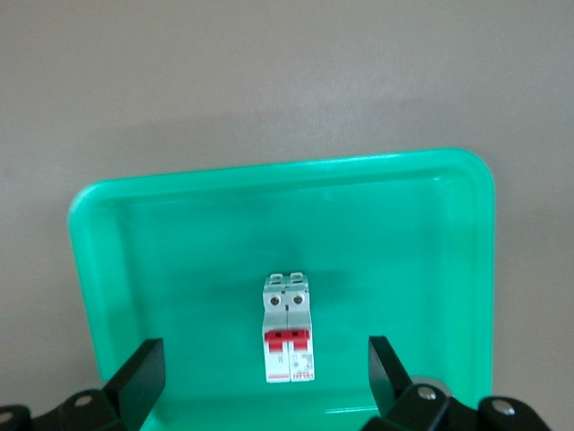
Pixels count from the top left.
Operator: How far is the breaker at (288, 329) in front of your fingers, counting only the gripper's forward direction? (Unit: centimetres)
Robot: 8.0 centimetres.
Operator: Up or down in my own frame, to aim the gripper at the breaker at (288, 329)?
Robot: Down.
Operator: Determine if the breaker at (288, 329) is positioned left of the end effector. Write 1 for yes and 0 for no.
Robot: 0
